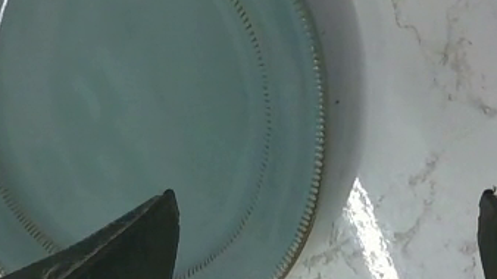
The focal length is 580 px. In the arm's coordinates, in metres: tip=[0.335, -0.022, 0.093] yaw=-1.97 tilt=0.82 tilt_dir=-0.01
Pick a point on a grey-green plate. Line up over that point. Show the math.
Grey-green plate: at (119, 43)
Spot straight below the gripper: (405, 158)
Gap right in the picture ~ -0.134 m
Gap up in the picture ~ 0.045 m
Picture right, in the arm's axes = (cos(yaw), sin(yaw)) = (cos(-1.97), sin(-1.97)) = (-0.389, -0.921)
Picture up, in the arm's axes = (-sin(yaw), cos(yaw)) = (0.921, -0.389)
Move = gap right * picture right + gap up * picture up = -0.134 * (-0.389, -0.921) + 0.045 * (0.921, -0.389) = (0.094, 0.106) m
Goal = tip + move = (0.335, -0.022) + (0.094, 0.106) = (0.429, 0.084) m
Distance to move = sqrt(0.094**2 + 0.106**2) = 0.142 m
Lined up before the move (within 0.02 m)? 0.142 >= 0.02, so no
